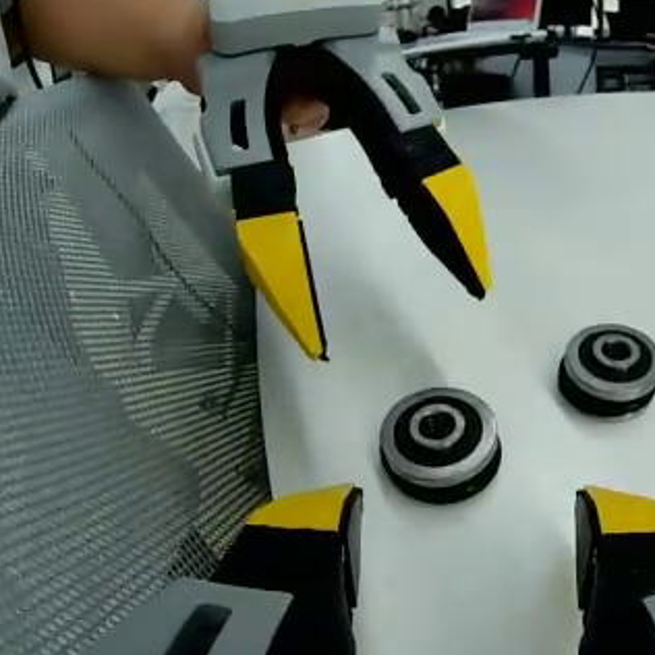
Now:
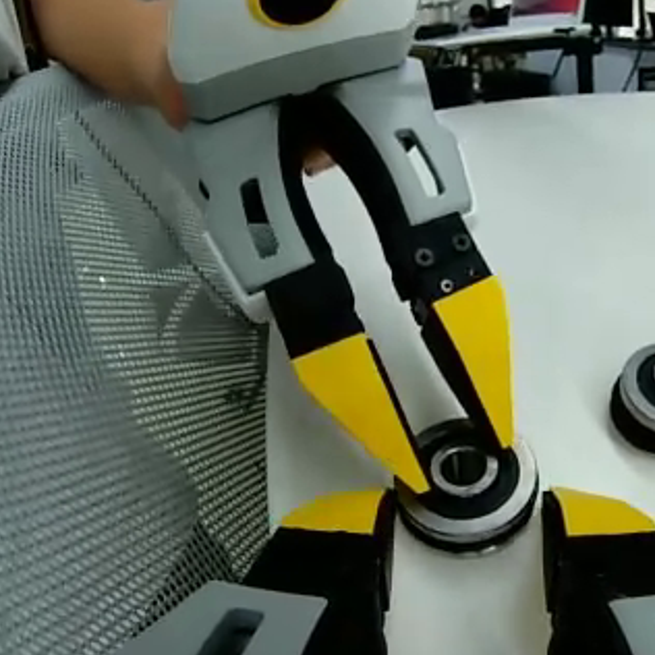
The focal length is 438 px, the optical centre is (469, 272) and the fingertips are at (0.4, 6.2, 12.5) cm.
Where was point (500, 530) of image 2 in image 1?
[464, 475]
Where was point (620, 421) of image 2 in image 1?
[566, 390]
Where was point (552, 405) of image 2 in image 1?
[509, 378]
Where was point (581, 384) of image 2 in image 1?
[533, 361]
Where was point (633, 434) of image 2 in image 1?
[577, 399]
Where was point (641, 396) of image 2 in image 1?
[582, 368]
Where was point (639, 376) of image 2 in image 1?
[580, 351]
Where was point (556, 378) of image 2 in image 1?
[511, 356]
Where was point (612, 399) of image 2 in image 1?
[559, 372]
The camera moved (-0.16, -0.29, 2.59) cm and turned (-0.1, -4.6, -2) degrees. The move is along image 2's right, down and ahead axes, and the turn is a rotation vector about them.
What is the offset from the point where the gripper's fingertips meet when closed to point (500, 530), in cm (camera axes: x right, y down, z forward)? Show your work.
Match in image 1: (464, 475)
Lens distortion: too large to triangulate
Depth by eye: about 10.6 cm
Right of the camera: about 0.9 cm
Down from the camera: about 7.1 cm
From the fingertips = (right, down, depth) - fingertips = (0.9, 7.1, 10.6) - (0.4, 6.2, 12.5) = (0.5, 0.9, -1.9) cm
Between the fingers? yes
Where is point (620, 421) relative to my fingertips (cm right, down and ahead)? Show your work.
Match in image 1: (566, 390)
Lens distortion: too large to triangulate
Depth by eye: about 13.8 cm
Right of the camera: about 5.2 cm
Down from the camera: about 5.1 cm
From the fingertips = (right, down, depth) - fingertips = (5.2, 5.1, 13.8) - (0.4, 6.2, 12.5) = (4.8, -1.1, 1.3) cm
Between the fingers? maybe
